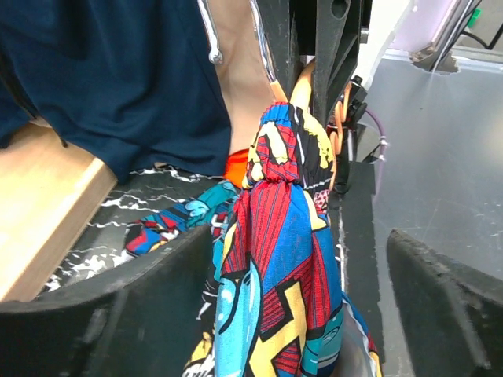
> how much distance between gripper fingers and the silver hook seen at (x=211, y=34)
~0.359 meters
